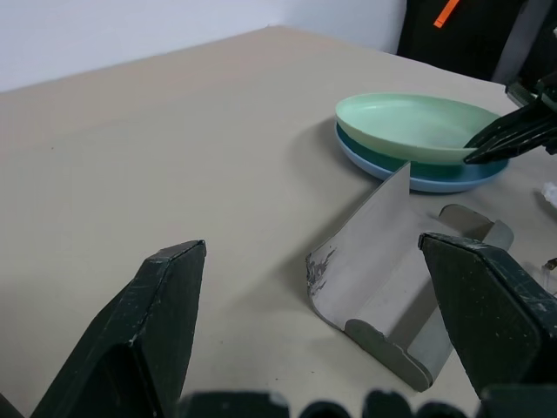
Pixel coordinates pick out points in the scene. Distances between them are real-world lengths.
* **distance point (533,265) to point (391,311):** 134 mm
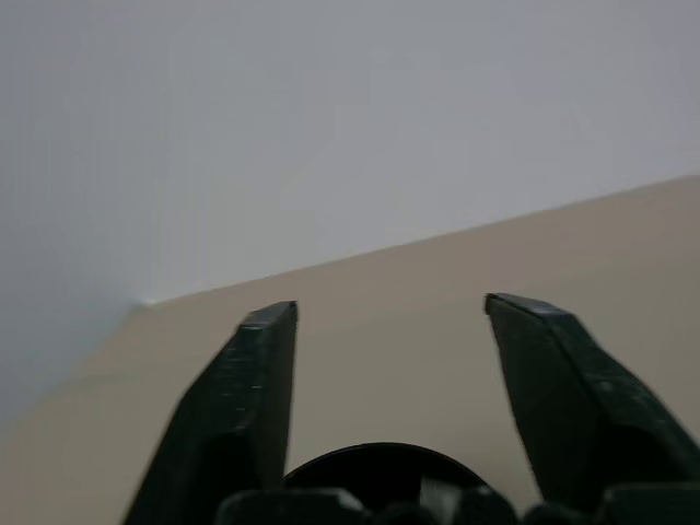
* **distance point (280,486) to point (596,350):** 57 mm
